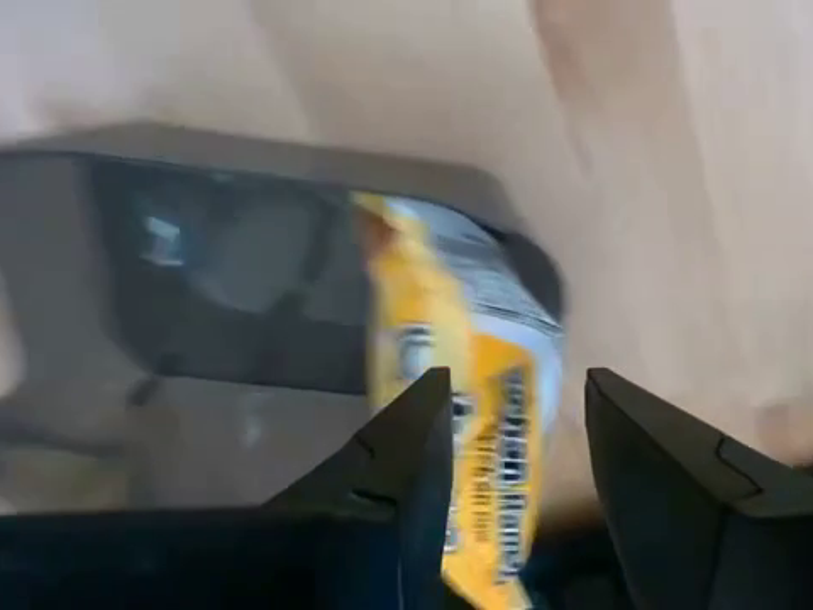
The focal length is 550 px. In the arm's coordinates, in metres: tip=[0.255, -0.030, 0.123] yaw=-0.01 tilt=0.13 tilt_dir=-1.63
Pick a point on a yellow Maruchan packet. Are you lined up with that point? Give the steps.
Yellow Maruchan packet: at (476, 382)
Going straight down, the gripper lands at: (512, 284)
Gap right in the picture ~ -0.010 m
Gap up in the picture ~ -0.021 m
Picture right, in the arm's axes = (cos(yaw), sin(yaw)) = (cos(-0.01), sin(-0.01)) = (1.000, -0.010)
Picture up, in the arm's axes = (-sin(yaw), cos(yaw)) = (0.010, 1.000)
Move = gap right * picture right + gap up * picture up = -0.010 * (1.000, -0.010) + (-0.021) * (0.010, 1.000) = (-0.010, -0.021) m
New position = tip + move = (0.255, -0.030) + (-0.010, -0.021) = (0.245, -0.051) m
Distance to move = sqrt((-0.010)**2 + (-0.021)**2) = 0.023 m
Lined up (within 0.02 m)? 0.023 >= 0.02, so no
